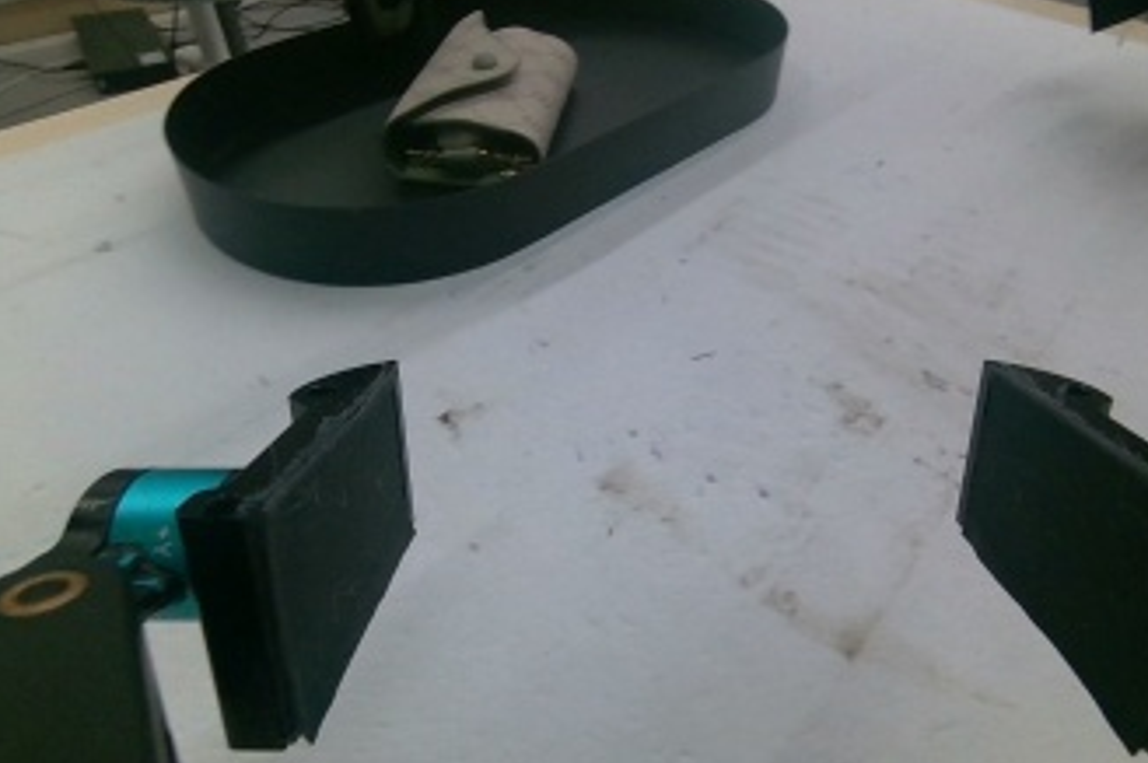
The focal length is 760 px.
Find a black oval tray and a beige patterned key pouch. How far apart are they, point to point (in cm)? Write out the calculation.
Black oval tray: at (306, 211), depth ≈ 23.4 cm
Beige patterned key pouch: at (474, 124), depth ≈ 28.7 cm
Difference in the image plane ≈ 6.2 cm
Depth difference = 28.7 - 23.4 = 5.3 cm
Distance = sqrt(difference in the image plane^2 + depth difference^2) = sqrt(6.2^2 + 5.3^2) = 8.2 cm
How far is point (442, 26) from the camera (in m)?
0.372
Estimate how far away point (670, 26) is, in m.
0.425
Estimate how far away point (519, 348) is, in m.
0.235
